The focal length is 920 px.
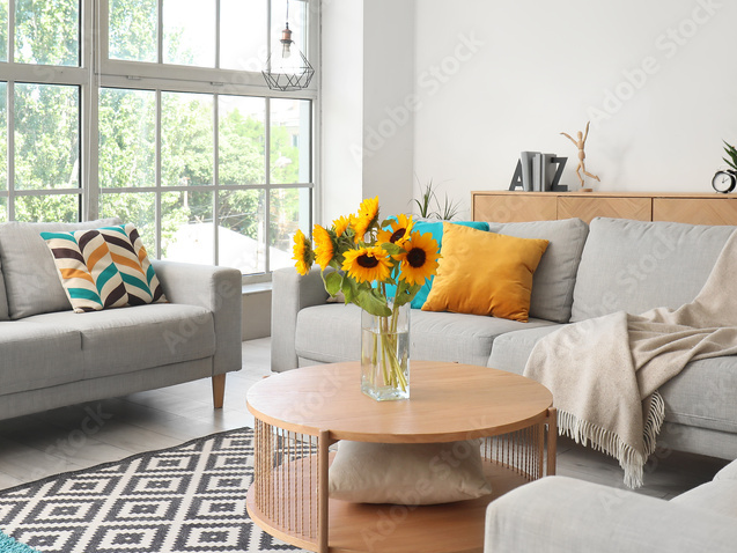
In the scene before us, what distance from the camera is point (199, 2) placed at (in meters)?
5.23

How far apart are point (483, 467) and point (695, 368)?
30.5 inches

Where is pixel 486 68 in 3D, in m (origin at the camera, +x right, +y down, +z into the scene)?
(0.72, -1.28, 5.70)

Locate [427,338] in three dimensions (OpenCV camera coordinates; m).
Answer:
(0.22, 0.23, 3.47)

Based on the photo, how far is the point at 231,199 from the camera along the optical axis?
5486 mm

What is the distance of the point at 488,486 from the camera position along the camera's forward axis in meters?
2.32

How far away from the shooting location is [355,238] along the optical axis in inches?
90.0

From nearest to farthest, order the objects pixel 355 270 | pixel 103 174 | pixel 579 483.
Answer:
pixel 579 483 < pixel 355 270 < pixel 103 174

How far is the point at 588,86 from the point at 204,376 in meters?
2.83

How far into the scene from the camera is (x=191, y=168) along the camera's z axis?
5226 millimetres

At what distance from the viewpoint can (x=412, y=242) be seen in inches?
89.3

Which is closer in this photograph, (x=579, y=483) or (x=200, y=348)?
(x=579, y=483)

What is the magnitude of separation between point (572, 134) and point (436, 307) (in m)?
2.06

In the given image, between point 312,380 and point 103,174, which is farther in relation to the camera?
point 103,174

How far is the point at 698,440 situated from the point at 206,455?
1624mm

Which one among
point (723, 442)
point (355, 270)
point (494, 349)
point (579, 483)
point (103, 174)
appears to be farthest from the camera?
point (103, 174)

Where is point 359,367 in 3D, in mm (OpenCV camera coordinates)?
(-29, 274, 2778)

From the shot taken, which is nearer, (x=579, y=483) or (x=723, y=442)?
(x=579, y=483)

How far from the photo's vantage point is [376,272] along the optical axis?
2.21 m

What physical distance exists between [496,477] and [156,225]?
3082 mm

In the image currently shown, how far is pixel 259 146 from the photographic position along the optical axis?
565 centimetres

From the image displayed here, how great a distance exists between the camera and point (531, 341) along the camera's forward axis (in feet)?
10.5

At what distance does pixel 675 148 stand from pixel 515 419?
3.21m
